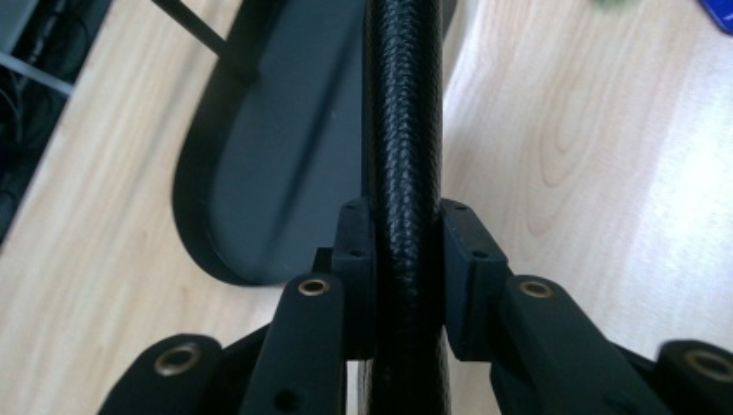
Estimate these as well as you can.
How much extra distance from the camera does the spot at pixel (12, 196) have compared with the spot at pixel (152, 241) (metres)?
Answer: 0.952 m
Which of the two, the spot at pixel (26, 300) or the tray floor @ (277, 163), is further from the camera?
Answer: The spot at pixel (26, 300)
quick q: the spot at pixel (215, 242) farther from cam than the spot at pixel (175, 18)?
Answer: Yes
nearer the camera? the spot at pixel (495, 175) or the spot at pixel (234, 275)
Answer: The spot at pixel (495, 175)
